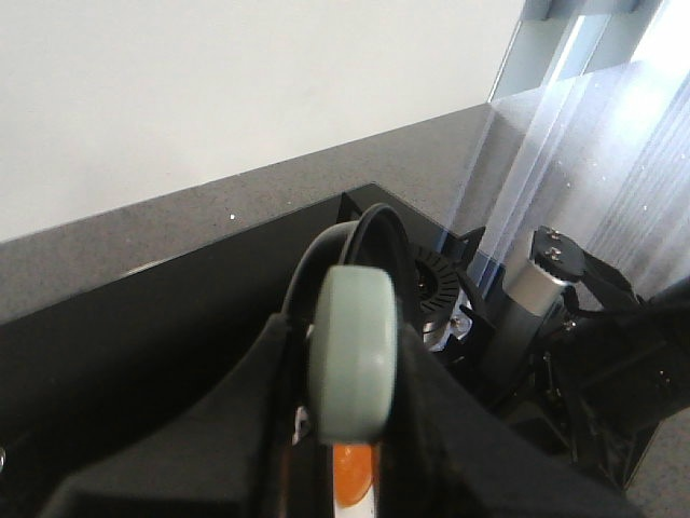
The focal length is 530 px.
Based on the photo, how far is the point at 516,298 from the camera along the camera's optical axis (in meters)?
0.28

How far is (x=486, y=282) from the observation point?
1.929 feet

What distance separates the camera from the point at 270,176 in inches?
27.27

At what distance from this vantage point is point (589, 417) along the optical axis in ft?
0.88

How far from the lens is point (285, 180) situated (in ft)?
2.27

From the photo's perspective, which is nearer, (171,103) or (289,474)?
(289,474)

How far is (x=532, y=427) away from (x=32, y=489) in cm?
30.0

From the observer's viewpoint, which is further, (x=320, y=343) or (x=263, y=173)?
(x=263, y=173)

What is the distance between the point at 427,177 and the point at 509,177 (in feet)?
0.47

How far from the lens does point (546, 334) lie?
0.32 metres

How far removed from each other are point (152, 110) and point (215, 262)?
0.16 meters

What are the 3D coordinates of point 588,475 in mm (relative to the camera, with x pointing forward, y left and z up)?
(240, -109, -108)

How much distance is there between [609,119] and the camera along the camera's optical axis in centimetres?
115.1

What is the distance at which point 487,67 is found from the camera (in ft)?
3.19

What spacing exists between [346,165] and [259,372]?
0.68 m

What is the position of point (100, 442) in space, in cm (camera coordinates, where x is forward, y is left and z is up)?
(35.8, 16.4, -13.9)

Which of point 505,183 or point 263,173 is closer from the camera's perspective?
point 263,173

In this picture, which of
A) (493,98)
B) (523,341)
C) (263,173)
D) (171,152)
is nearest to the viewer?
(523,341)

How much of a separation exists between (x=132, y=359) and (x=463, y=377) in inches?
10.59

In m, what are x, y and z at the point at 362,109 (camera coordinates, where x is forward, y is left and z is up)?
(0.772, -0.025, 0.183)

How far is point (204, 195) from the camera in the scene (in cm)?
62.9

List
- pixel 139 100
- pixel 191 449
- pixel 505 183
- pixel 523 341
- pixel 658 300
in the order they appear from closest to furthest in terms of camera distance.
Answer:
pixel 191 449 → pixel 658 300 → pixel 523 341 → pixel 139 100 → pixel 505 183

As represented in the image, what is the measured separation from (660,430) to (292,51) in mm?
530
